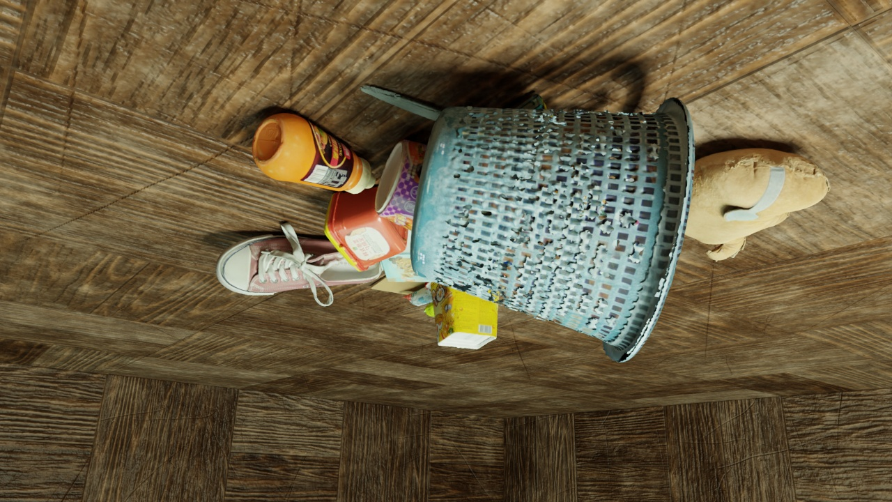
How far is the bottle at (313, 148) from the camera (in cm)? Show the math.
Edge pixels: (252, 143), (370, 165)
Real span: about 12.5 cm
Span in the image = sqrt((370 - 252)^2 + (165 - 143)^2) = 120 px
Focal length: about 640 px
Depth = focal length * real span / span in the image = 640 * 12.5 / 120 = 66.7 cm
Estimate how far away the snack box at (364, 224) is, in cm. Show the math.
Edge pixels: (336, 192), (385, 259)
Real span: about 10.3 cm
Span in the image = sqrt((385 - 336)^2 + (259 - 192)^2) = 83 px
Depth = focal length * real span / span in the image = 640 * 10.3 / 83 = 79.4 cm
